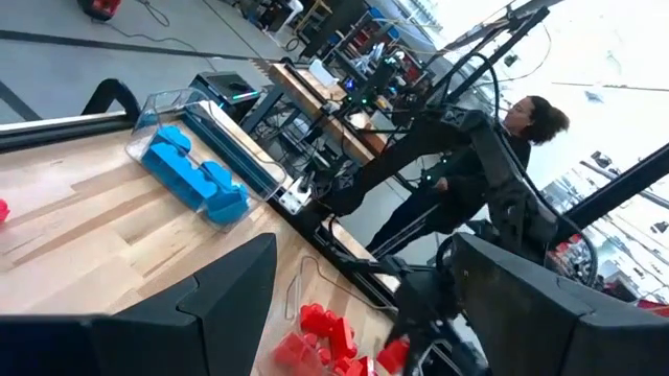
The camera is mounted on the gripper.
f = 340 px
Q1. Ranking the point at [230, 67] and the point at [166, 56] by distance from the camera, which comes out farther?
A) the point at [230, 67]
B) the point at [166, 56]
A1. A) the point at [230, 67]

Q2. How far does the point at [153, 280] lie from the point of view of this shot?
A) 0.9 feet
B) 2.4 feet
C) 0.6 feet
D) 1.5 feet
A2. D) 1.5 feet

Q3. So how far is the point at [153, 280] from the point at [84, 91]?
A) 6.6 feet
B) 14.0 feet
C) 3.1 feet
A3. A) 6.6 feet

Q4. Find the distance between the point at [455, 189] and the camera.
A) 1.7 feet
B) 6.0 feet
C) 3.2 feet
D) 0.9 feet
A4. B) 6.0 feet

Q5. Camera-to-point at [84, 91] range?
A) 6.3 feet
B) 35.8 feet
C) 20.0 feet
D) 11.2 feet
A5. A) 6.3 feet

